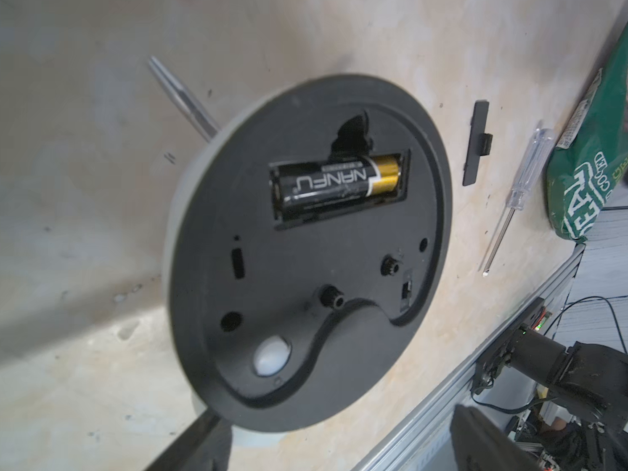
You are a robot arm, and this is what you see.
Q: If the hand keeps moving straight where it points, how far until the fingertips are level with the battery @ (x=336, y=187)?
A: Around 19 mm
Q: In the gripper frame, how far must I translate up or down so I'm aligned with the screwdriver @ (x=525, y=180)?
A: Up 24 mm
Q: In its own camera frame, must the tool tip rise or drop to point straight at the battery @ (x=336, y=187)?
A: Up
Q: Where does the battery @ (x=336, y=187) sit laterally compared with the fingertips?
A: Right 1 mm
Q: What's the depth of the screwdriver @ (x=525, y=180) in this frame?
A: Around 274 mm
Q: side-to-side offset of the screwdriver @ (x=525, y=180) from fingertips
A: Right 187 mm
